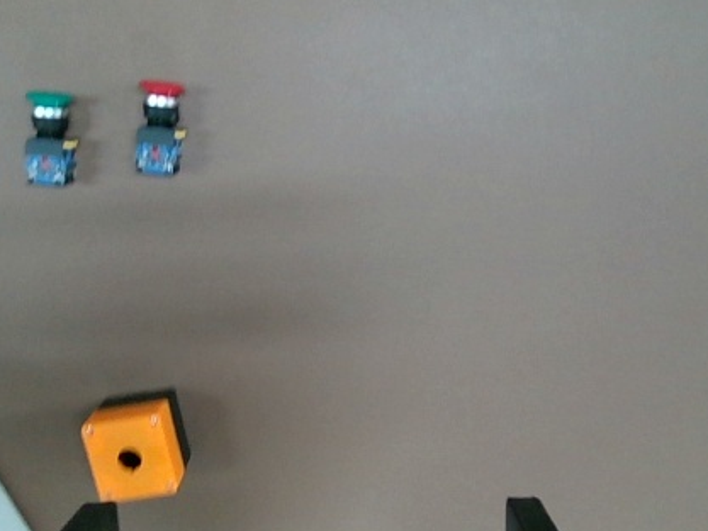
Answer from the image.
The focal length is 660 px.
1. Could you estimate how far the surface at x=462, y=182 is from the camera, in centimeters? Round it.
61 centimeters
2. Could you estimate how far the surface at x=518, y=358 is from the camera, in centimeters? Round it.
65 centimeters
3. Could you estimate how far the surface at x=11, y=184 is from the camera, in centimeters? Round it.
60 centimeters
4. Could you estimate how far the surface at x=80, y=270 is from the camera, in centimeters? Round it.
62 centimeters
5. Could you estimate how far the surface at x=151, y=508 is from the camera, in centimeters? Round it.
67 centimeters
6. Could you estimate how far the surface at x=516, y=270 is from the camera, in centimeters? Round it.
63 centimeters
